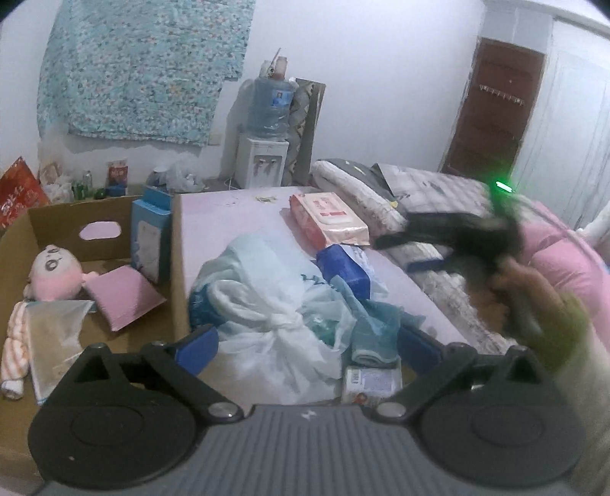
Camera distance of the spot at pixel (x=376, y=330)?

Roughly 32.9 centimeters from the viewpoint.

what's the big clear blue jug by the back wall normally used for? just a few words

holding drinking water

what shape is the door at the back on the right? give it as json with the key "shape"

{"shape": "rectangular"}

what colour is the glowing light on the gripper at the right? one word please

green

